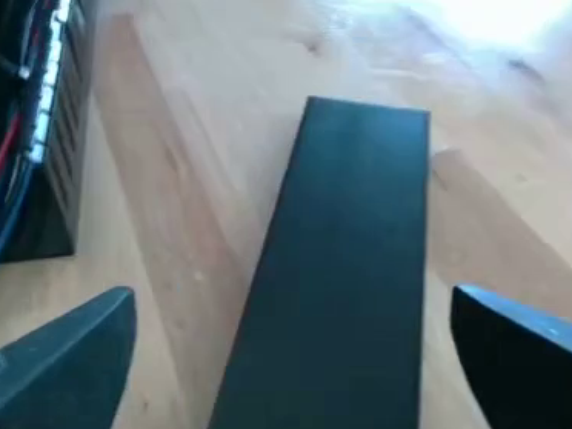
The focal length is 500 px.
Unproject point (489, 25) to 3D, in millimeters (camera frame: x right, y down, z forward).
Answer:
(112, -104, 284)

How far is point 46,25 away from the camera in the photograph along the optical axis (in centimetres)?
17.4

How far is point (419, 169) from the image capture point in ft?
0.599

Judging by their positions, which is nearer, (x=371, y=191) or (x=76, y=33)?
(x=371, y=191)

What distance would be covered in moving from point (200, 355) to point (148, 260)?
3.9 cm

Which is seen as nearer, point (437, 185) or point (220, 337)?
point (220, 337)

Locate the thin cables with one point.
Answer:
(5, 148)

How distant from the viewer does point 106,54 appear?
0.793 ft

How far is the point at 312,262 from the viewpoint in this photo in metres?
0.153

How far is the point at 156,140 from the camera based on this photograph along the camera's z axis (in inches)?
7.89

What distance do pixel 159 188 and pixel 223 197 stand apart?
2.5 cm

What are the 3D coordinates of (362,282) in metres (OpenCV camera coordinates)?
(0.022, 0.020, 0.149)

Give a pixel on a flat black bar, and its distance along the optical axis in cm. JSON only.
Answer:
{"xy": [351, 225], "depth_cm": 16.3}

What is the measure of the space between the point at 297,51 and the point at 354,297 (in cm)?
15.2

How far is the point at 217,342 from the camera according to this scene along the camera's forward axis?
14.2 centimetres

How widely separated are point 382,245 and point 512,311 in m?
0.067

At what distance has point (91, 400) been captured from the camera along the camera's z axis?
80 mm

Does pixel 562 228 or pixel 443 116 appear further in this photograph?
pixel 443 116

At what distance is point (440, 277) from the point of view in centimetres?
16.4
